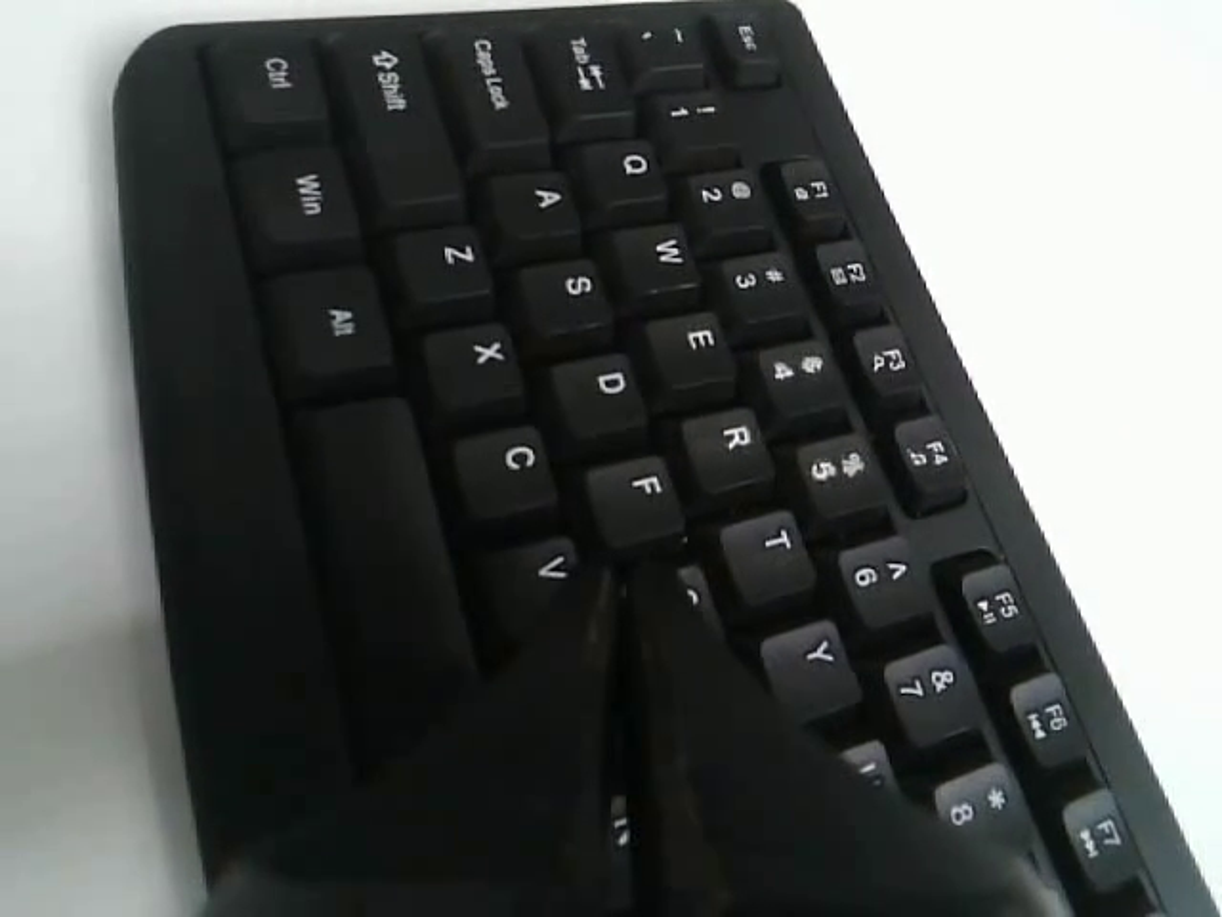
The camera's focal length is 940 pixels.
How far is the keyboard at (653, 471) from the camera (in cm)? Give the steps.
Real size ≈ 14.9 cm
Edge pixels: (150, 496), (1002, 455)
Apparent size = √((1002 - 150)² + (496 - 455)²) = 853 px
Distance from the camera = focal length · real size / apparent size = 940 · 14.9 / 853 = 16.4 cm
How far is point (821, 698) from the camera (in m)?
0.149
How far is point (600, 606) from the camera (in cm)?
10.1
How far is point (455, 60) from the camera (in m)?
0.177
